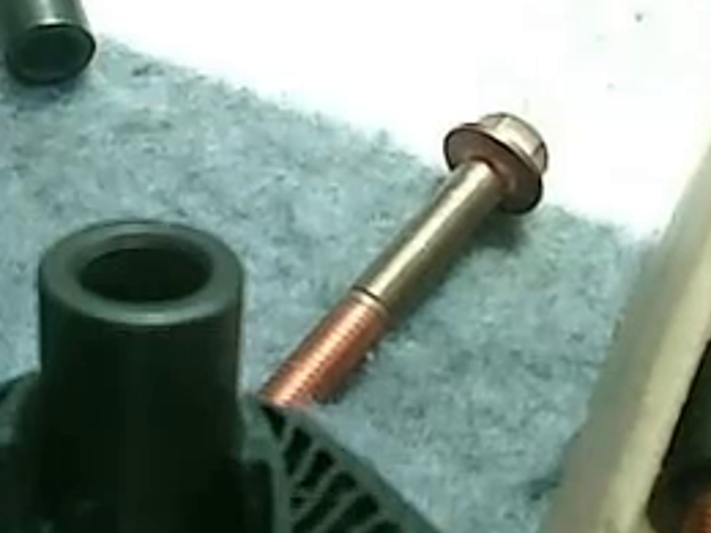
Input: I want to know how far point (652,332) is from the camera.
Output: 0.180 m
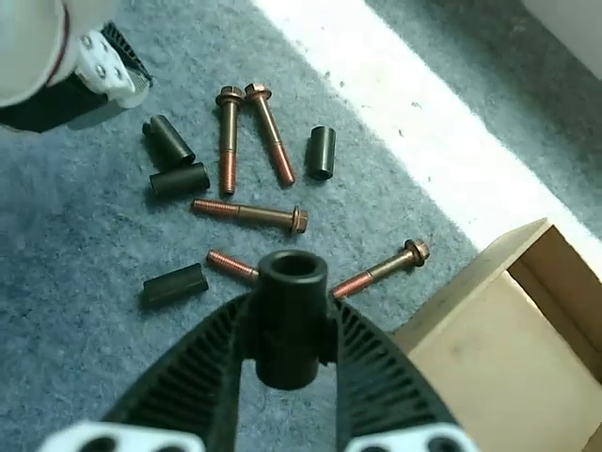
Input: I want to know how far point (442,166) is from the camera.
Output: 0.334 m
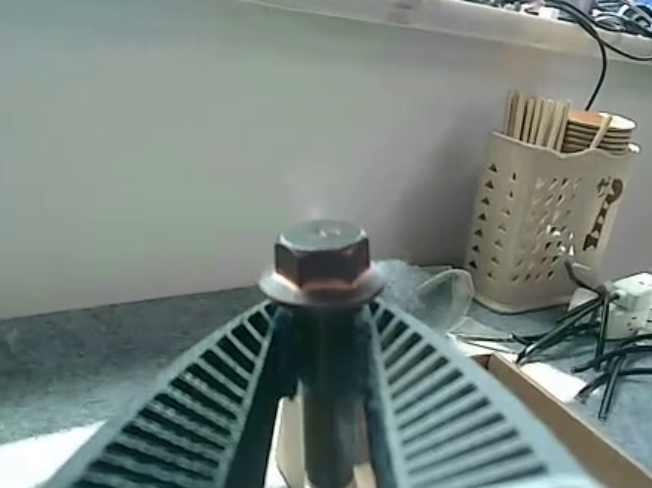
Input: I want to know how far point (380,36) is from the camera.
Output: 0.551 m
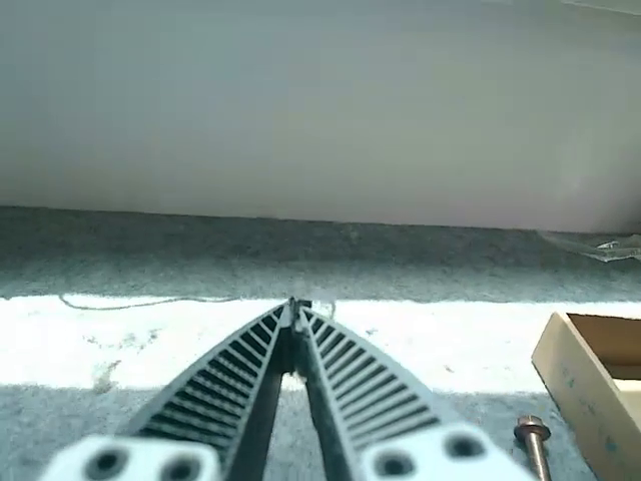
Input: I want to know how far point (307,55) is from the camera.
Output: 0.409 m
